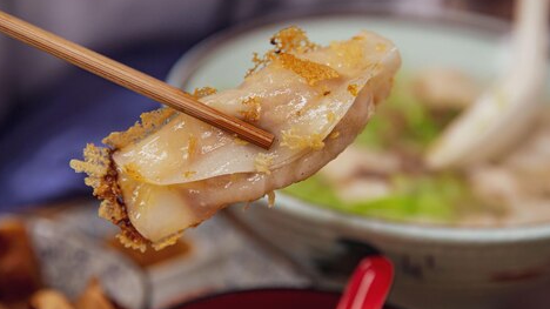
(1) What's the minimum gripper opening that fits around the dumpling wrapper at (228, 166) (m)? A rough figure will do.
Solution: ~0.03m
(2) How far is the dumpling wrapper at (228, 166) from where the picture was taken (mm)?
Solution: ~305mm
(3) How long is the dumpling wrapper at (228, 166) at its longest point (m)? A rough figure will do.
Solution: ~0.09m
